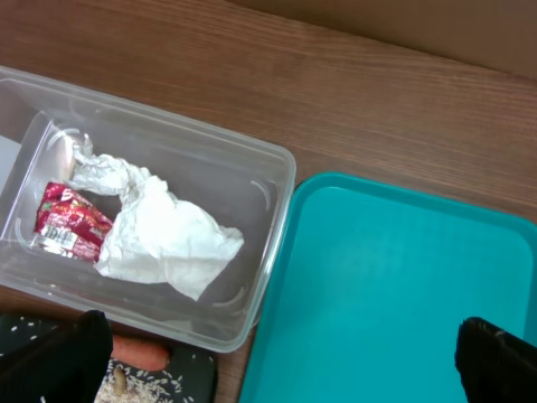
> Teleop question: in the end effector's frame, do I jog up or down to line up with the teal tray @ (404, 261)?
Down
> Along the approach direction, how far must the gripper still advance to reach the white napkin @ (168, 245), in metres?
0.247 metres
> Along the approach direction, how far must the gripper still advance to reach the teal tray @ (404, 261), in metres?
0.271 metres
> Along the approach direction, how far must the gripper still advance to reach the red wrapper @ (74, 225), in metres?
0.263 metres
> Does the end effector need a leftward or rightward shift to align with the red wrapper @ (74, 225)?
Left
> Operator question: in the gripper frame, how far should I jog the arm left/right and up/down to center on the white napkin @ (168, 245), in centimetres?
Left by 12.1 centimetres; down by 13.3 centimetres
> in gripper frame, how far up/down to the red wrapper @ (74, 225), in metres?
Down by 0.119 metres
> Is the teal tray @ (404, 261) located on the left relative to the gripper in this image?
No
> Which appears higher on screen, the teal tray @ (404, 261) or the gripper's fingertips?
The teal tray @ (404, 261)
